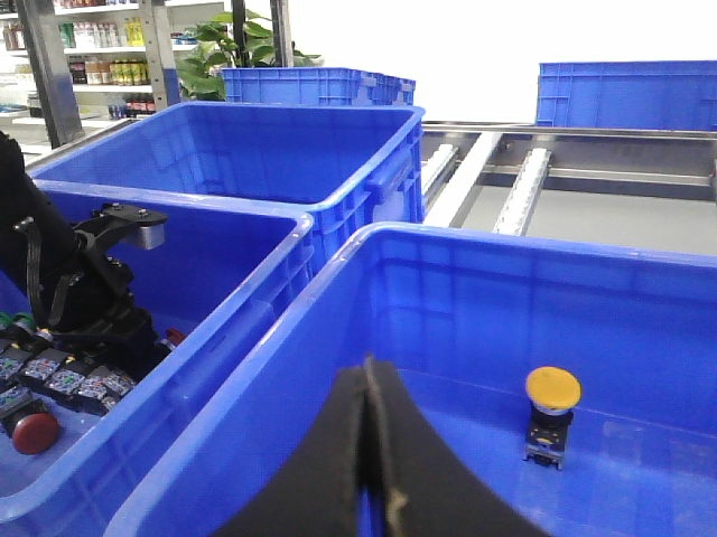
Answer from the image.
Depth-wise, of the surface at [270, 132] and the surface at [154, 251], the nearer is the surface at [154, 251].
The surface at [203, 442] appears at a camera distance of 289 mm.
Of the surface at [398, 387] and the surface at [262, 246], the lower depth value goes to the surface at [398, 387].
